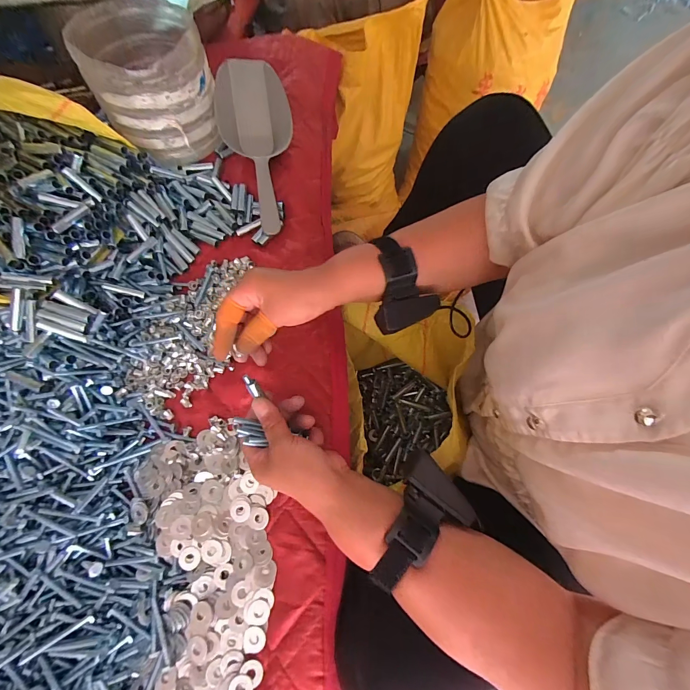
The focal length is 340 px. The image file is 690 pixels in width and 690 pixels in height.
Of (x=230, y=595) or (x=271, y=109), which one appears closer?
(x=230, y=595)

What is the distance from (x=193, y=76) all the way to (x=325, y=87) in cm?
28.2

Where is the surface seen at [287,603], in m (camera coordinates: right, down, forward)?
(-0.055, 0.249, 0.327)

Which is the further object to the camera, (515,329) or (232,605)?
(232,605)

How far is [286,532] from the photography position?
1.154 ft

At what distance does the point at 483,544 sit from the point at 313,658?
18.8cm

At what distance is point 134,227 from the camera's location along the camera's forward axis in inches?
18.06

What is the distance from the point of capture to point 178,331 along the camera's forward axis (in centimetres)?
42.7

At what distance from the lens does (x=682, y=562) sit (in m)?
0.179

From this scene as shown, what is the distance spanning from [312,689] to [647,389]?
0.364m

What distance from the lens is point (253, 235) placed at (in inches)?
18.98

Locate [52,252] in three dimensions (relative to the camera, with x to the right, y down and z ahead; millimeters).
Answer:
(-342, -108, 397)

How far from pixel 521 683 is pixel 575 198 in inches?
13.49

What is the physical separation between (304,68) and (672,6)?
5.641 ft

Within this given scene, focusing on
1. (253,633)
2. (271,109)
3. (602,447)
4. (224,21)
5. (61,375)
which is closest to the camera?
(602,447)

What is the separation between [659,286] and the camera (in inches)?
7.25

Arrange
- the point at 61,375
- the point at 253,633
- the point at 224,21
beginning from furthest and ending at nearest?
the point at 224,21, the point at 61,375, the point at 253,633

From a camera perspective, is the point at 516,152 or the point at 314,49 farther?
the point at 314,49

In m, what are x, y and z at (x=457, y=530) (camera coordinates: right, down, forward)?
(0.097, 0.161, 0.294)

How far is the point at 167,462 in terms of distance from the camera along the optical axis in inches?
15.28

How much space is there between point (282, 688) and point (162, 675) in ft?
0.379

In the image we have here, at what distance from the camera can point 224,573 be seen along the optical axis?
0.347 m

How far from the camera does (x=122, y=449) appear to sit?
38.4cm
